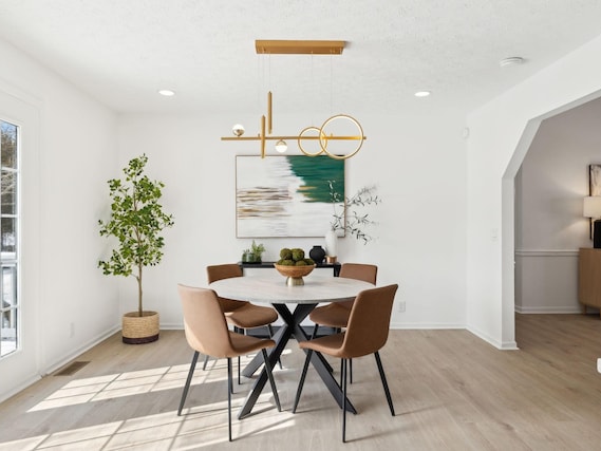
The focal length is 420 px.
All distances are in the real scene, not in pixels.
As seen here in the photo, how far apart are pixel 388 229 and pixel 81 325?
11.1 ft

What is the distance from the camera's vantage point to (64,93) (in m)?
3.71

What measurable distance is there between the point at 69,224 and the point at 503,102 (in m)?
4.26

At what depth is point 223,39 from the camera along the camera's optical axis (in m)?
2.87

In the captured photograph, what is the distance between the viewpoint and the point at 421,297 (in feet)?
16.1

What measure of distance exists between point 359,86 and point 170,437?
3170 millimetres

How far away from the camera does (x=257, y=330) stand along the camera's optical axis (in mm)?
4714

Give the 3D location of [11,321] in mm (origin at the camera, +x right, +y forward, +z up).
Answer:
(-2090, 3009, -694)

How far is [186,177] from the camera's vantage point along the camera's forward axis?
15.9 feet

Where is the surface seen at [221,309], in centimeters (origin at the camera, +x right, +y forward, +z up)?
(-45, 240, -48)

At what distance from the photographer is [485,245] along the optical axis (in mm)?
4503

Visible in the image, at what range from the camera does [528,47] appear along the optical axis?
300cm

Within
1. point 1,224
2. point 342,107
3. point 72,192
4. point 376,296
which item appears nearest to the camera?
point 376,296

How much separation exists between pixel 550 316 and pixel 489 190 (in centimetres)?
226

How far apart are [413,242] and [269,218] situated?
5.57 ft

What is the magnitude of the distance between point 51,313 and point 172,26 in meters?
2.51

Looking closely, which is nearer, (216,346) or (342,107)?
(216,346)

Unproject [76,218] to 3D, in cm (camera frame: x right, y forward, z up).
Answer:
(-210, 392, 7)

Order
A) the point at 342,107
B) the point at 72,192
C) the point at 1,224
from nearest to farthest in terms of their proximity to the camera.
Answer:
the point at 1,224 → the point at 72,192 → the point at 342,107

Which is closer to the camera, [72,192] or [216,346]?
[216,346]

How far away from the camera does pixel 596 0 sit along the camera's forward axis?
7.76 ft
